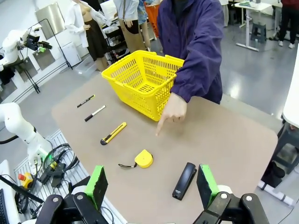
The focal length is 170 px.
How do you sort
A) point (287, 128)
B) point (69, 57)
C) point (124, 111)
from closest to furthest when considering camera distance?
point (124, 111) < point (287, 128) < point (69, 57)

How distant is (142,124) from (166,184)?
29.6 centimetres

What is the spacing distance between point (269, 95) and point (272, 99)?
8.1 centimetres

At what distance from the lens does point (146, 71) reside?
0.90 m

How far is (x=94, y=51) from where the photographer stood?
223.6 centimetres

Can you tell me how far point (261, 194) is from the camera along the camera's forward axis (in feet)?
3.63

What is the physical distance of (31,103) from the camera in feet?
10.29

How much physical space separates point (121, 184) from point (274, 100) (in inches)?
84.19

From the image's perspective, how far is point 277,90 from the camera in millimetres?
1876

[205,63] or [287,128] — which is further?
[287,128]

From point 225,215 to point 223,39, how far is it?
386.5 cm

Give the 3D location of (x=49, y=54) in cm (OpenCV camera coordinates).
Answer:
(-243.6, -148.6, 343.2)

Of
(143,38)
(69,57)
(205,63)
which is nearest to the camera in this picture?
(205,63)

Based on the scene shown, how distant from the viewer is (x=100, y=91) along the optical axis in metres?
1.02

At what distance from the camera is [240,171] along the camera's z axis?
489 mm

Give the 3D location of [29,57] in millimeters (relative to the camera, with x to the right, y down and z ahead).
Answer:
(-2794, -1371, 3082)

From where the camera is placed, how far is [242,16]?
3687mm

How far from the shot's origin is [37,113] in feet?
9.09

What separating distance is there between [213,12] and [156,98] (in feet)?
1.36

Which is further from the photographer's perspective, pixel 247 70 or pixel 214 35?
pixel 247 70

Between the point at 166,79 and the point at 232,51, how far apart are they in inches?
105.65

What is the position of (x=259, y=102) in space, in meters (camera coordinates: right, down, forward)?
(1.365, -0.163, 1.809)

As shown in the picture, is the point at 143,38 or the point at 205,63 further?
the point at 143,38
